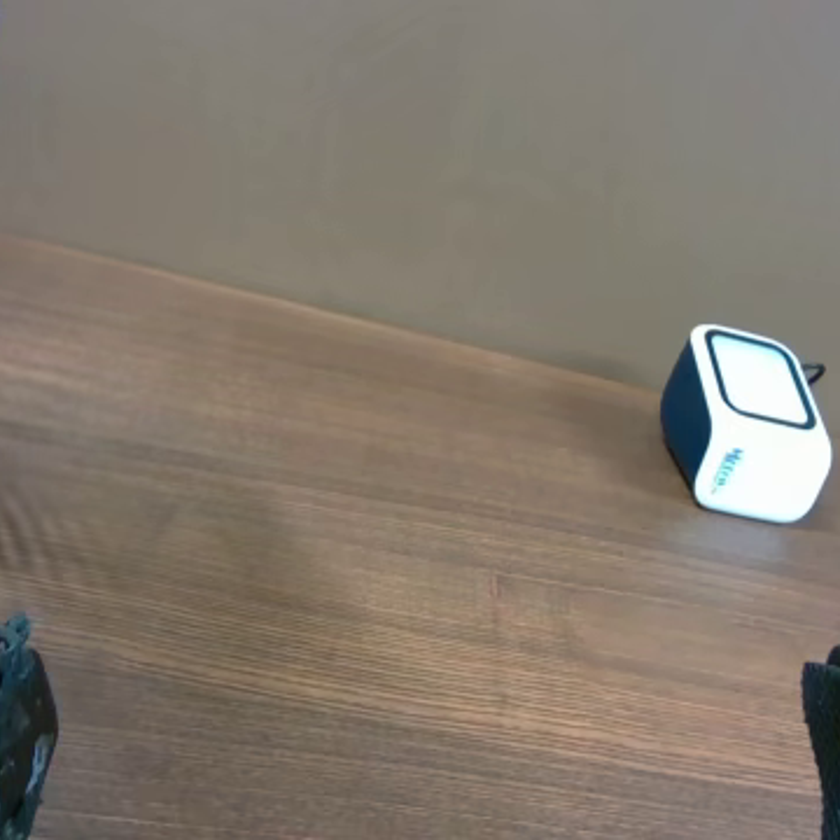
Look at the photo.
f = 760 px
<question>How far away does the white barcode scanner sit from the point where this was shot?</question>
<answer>Approx. 48.5 cm.</answer>
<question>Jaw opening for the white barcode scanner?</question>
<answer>Approx. 11.6 cm.</answer>
